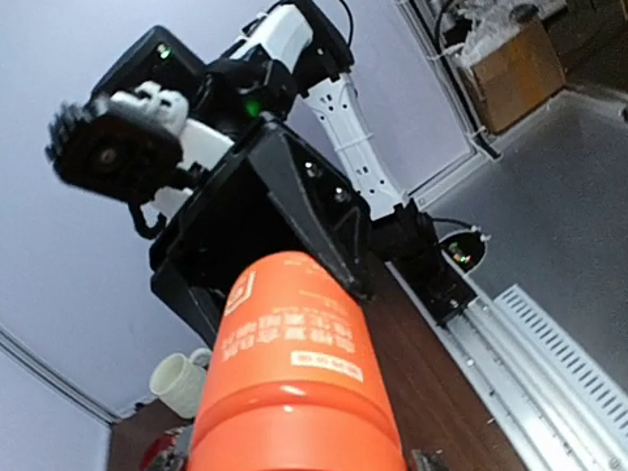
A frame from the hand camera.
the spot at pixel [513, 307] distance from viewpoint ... 21.1 inches
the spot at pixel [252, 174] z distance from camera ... 7.7 inches
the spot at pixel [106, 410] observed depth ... 35.5 inches
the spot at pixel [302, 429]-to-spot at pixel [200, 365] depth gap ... 27.3 inches
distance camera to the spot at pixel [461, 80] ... 29.6 inches
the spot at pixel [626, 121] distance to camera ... 24.8 inches
